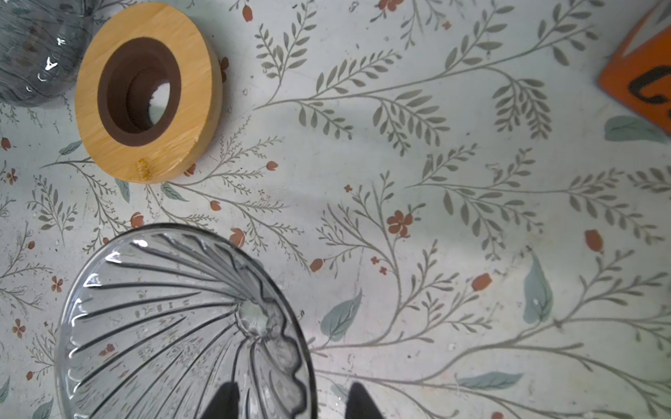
distance camera to the spot at pixel column 235, row 183	7.6 inches.
distance camera to the spot at pixel column 43, row 93	7.6 inches.
distance camera to the spot at pixel column 44, row 394	8.4 inches.
distance camera to the spot at pixel column 655, row 368	6.2 inches.
distance camera to the spot at pixel column 233, row 117	7.6 inches.
distance camera to the spot at pixel column 423, row 66	7.0 inches.
depth of the spot at pixel column 485, row 270	6.7 inches.
